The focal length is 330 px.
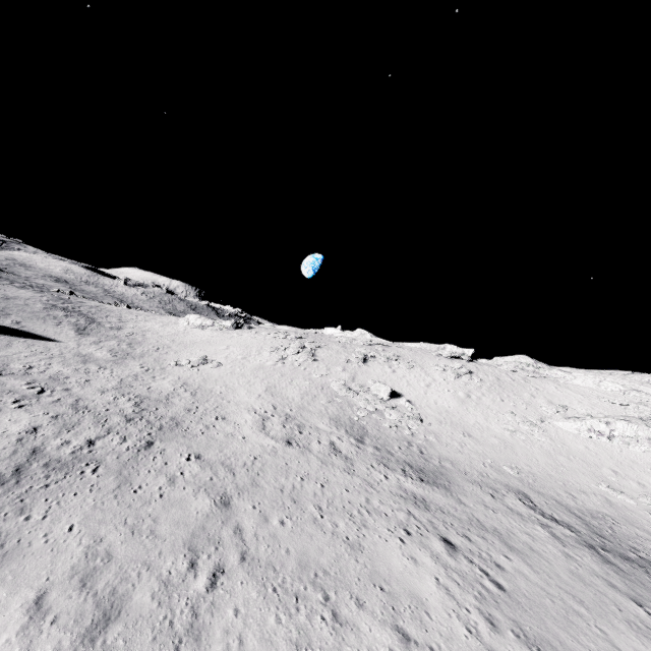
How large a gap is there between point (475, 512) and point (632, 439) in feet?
76.2

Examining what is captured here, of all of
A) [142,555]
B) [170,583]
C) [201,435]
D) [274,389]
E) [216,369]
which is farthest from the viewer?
[216,369]

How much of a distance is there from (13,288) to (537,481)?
82.5m

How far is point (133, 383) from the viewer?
94.0 ft

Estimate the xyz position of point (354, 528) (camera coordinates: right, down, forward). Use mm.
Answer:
(1290, 9030, 14484)

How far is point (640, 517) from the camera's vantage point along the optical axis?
21.6m

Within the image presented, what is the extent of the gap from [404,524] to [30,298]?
63.2 meters

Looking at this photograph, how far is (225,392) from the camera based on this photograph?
3111 centimetres

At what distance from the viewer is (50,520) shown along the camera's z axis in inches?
461

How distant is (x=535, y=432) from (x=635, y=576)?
17651mm

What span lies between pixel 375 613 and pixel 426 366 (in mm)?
36130

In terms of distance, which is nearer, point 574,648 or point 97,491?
point 574,648

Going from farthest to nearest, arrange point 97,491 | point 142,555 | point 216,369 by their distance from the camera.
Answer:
point 216,369 > point 97,491 > point 142,555

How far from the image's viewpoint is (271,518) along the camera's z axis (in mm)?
14141

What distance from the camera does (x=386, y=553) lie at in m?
13.3

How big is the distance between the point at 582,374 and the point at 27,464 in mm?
60424

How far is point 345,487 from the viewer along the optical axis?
17.9m

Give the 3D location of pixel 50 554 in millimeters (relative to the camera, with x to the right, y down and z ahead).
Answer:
(-8810, 7344, 10422)

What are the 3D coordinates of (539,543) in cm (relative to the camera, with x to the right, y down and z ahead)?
(1071, 1091, 1628)

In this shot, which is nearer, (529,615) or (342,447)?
(529,615)

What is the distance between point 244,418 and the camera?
2536 centimetres

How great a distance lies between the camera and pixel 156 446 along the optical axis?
1820cm

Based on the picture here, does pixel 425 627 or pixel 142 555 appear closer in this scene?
pixel 425 627
